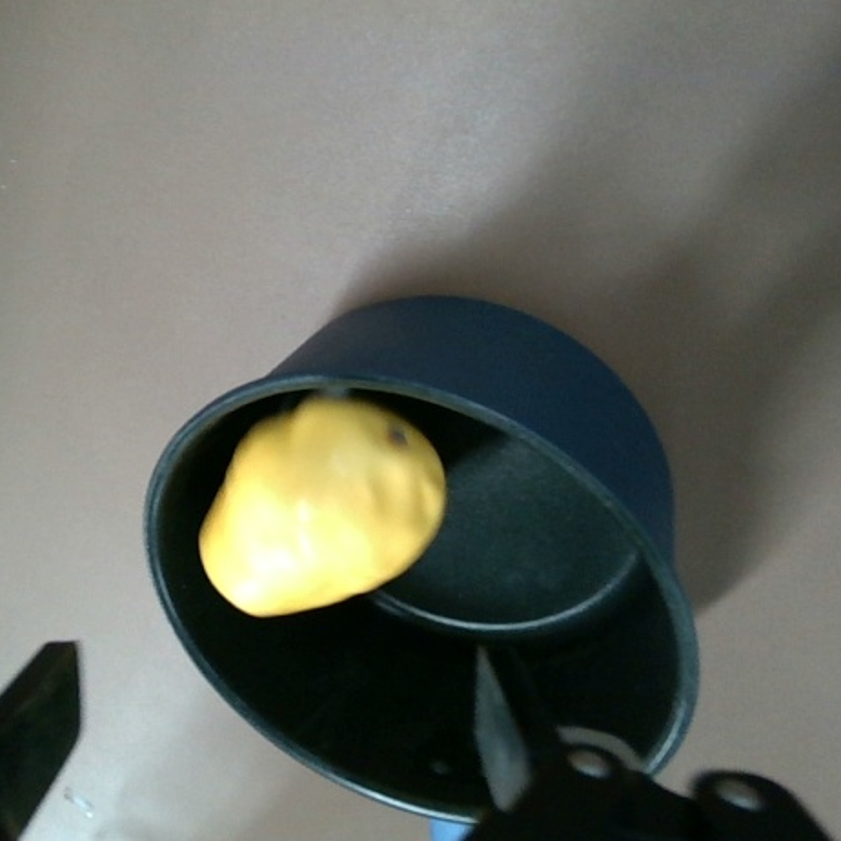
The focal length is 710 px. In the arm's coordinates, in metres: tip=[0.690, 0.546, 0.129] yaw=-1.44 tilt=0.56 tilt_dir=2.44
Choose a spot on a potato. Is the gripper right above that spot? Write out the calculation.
Potato: pixel (319, 503)
Where the gripper would land: (383, 512)
Gap right in the picture: about -0.018 m
Gap up in the picture: about 0.004 m
Picture right, in the arm's axes = (cos(yaw), sin(yaw)) = (cos(-1.44), sin(-1.44)) = (0.130, -0.991)
Picture up, in the arm's axes = (-sin(yaw), cos(yaw)) = (0.991, 0.130)
Move = gap right * picture right + gap up * picture up = -0.018 * (0.130, -0.991) + 0.004 * (0.991, 0.130) = (0.002, 0.018) m
New position = tip + move = (0.690, 0.546) + (0.002, 0.018) = (0.692, 0.564) m
Distance to move = sqrt(0.002^2 + 0.018^2) = 0.018 m
Lined up (within 0.02 m)? 0.018 < 0.02, so yes
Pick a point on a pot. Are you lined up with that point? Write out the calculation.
Pot: pixel (565, 425)
Where the gripper would land: (383, 512)
Gap right in the picture: about 0.048 m
Gap up in the picture: about 0.042 m
Picture right, in the arm's axes = (cos(yaw), sin(yaw)) = (cos(-1.44), sin(-1.44)) = (0.130, -0.991)
Picture up, in the arm's axes = (-sin(yaw), cos(yaw)) = (0.991, 0.130)
Move = gap right * picture right + gap up * picture up = 0.048 * (0.130, -0.991) + 0.042 * (0.991, 0.130) = (0.048, -0.042) m
New position = tip + move = (0.690, 0.546) + (0.048, -0.042) = (0.738, 0.504) m
Distance to move = sqrt(0.048^2 + (-0.042)^2) = 0.064 m
Lined up (within 0.02 m)? 0.064 >= 0.02, so no
